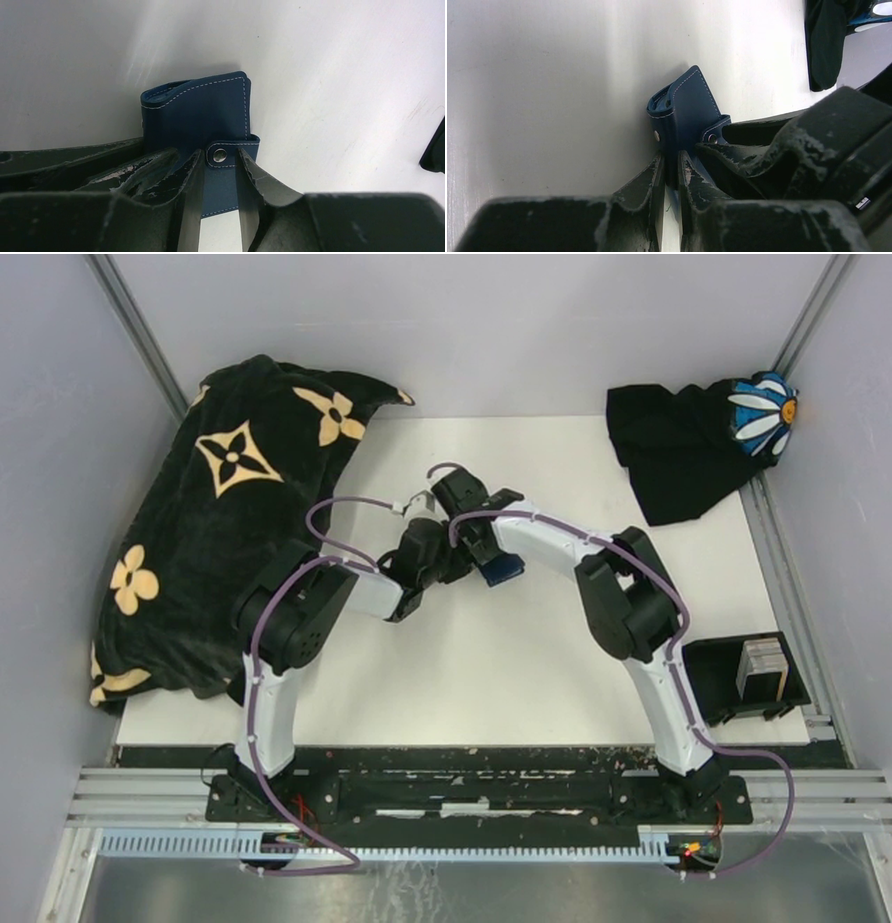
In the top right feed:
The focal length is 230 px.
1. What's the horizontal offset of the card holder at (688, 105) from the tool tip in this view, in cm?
1.2 cm to the right
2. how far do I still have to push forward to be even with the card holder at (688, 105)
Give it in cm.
2.2 cm
